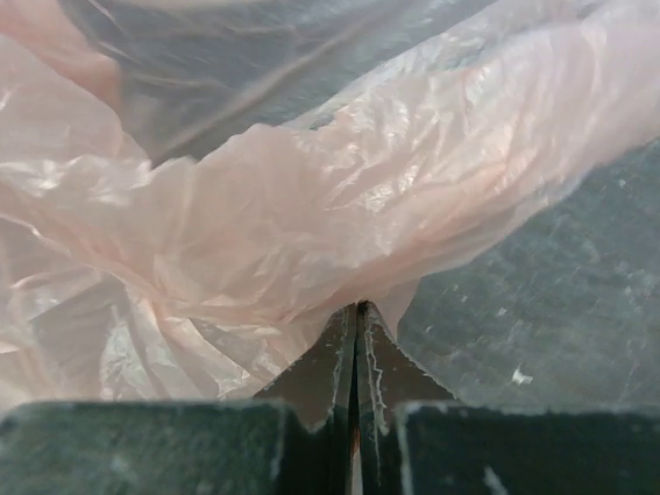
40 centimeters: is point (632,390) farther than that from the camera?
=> no
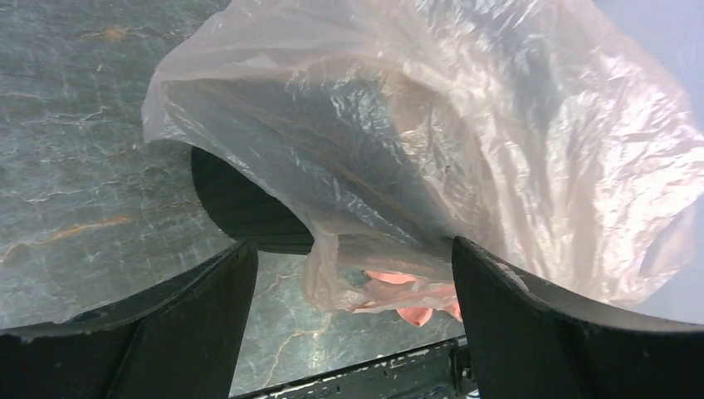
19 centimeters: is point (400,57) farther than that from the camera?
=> no
